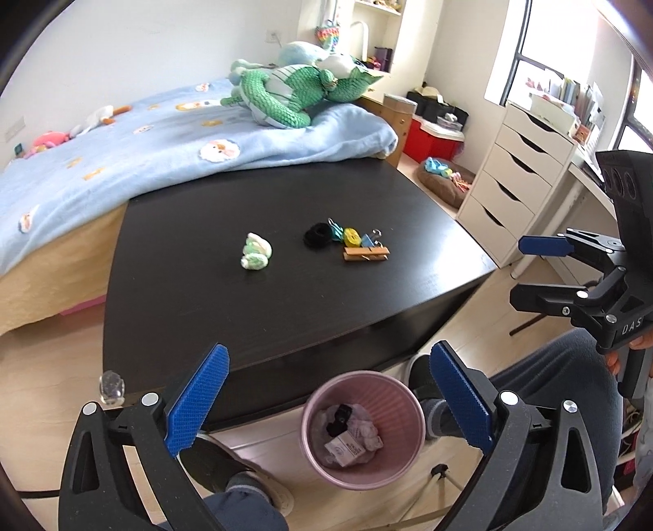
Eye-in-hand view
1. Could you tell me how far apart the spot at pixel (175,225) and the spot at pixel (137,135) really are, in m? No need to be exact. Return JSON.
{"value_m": 0.59}
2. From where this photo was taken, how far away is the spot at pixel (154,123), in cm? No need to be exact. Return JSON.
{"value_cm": 62}
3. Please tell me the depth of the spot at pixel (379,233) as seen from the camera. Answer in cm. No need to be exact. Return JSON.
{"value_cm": 37}
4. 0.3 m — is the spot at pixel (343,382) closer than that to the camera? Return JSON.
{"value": false}
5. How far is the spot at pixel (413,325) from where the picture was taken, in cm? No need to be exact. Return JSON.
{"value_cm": 44}
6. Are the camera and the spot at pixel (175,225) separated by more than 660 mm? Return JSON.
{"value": false}
